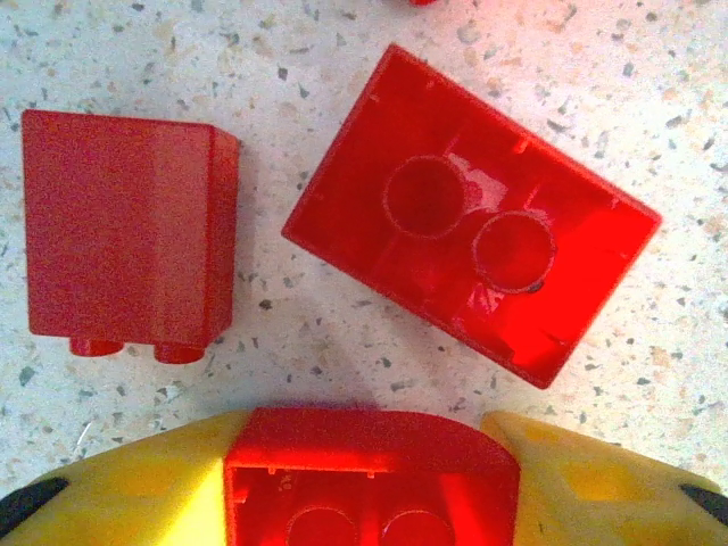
Prompt: If the photo were read like a map with north at the top, which of the red brick near x=370, y=484 or the square brick near x=120, y=233 would be further north?
Response: the square brick

Prompt: To slide the longer brick near x=472, y=216 horizontally in the image until it touches the square brick near x=120, y=233, which way does the longer brick near x=472, y=216 move, right or left?
Response: left

Prompt: When a scanner sweeps this picture from top to bottom, does it reach the square brick near x=120, y=233 later than the red brick near x=370, y=484?
Response: no

Prompt: Hit the square brick near x=120, y=233 sideways toward the nearest side edge of the frame. Which way is that, right or left?
Response: left

